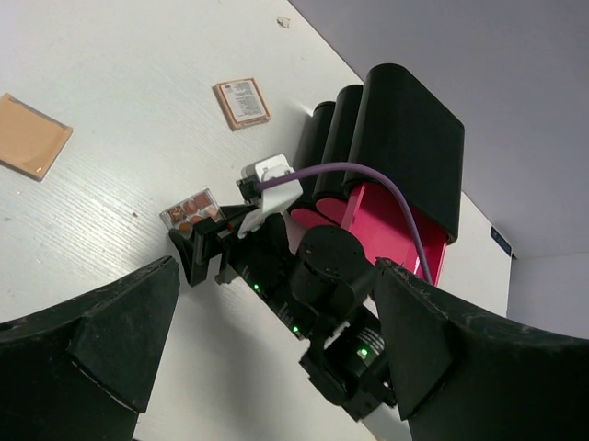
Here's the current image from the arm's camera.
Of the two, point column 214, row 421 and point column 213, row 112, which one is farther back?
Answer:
point column 213, row 112
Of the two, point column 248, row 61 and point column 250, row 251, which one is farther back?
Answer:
point column 248, row 61
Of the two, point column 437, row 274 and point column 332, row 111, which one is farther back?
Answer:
point column 332, row 111
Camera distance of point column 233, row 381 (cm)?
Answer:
approximately 45.6 cm
